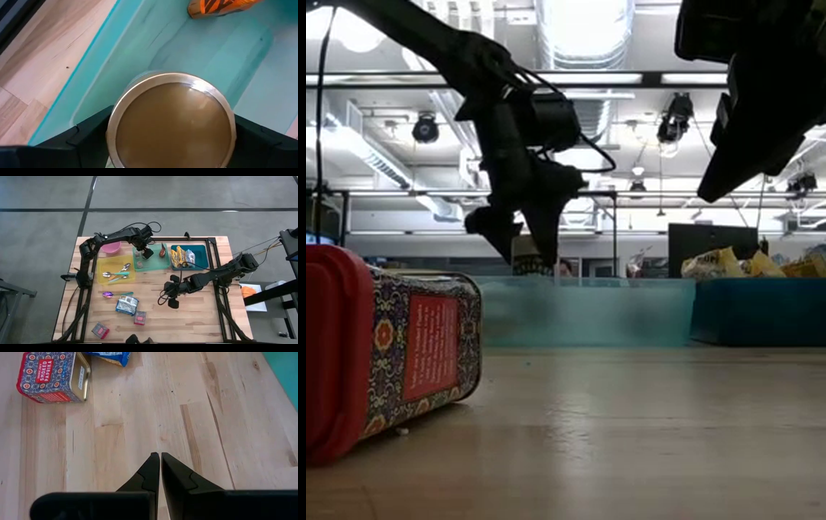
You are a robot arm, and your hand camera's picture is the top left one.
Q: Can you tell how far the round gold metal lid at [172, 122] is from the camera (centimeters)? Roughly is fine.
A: Roughly 7 centimeters.
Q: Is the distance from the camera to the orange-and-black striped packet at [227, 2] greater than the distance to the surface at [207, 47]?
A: No.
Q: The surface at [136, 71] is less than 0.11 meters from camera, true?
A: No.
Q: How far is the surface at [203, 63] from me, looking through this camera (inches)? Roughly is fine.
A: Roughly 8 inches.
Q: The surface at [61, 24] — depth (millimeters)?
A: Roughly 174 millimeters.
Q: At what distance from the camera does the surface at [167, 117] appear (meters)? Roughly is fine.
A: Roughly 0.07 meters.
